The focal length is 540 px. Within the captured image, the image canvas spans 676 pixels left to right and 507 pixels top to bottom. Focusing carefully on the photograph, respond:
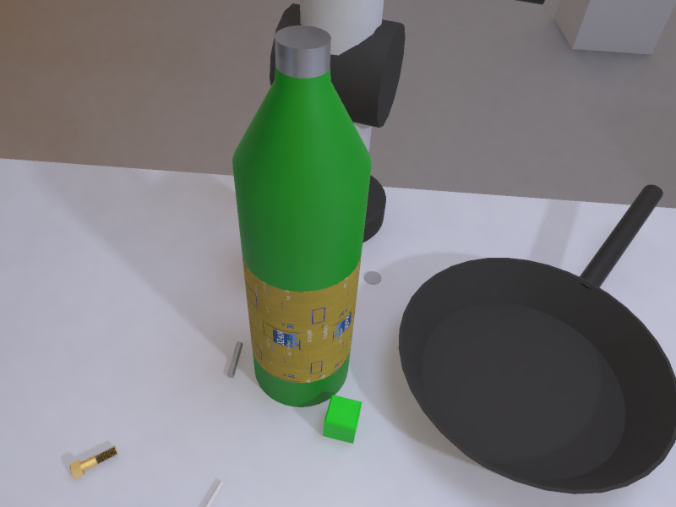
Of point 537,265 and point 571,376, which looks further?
point 537,265

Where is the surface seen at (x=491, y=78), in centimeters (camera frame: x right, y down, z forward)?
(65.5, -74.9, 229.7)

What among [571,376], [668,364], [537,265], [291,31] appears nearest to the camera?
[291,31]

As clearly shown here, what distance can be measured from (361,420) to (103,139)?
168.1 cm

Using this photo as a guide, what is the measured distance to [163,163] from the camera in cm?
175.3

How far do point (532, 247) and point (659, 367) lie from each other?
0.201m

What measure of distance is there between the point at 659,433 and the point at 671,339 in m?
0.151

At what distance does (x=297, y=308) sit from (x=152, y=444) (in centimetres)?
18.5

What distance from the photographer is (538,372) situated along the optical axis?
0.508 m

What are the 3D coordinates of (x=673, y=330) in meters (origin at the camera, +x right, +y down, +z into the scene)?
(0.348, 0.080, 0.558)

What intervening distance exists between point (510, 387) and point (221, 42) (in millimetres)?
2297

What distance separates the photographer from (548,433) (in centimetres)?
46.5

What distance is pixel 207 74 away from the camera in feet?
7.196

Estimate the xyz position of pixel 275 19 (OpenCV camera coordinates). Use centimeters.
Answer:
(-30.7, -113.9, 262.1)

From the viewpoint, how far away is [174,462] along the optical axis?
1.425 feet

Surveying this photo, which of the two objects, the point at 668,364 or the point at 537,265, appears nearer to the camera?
the point at 668,364

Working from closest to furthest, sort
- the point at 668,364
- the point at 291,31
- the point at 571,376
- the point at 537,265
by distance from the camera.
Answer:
the point at 291,31 < the point at 668,364 < the point at 571,376 < the point at 537,265

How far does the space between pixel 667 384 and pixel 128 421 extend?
1.519 feet

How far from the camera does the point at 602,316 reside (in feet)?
1.738

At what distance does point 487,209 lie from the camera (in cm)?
68.4

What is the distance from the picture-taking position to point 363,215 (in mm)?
355

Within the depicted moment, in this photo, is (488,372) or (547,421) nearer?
(547,421)

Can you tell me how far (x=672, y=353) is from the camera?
21.13 inches
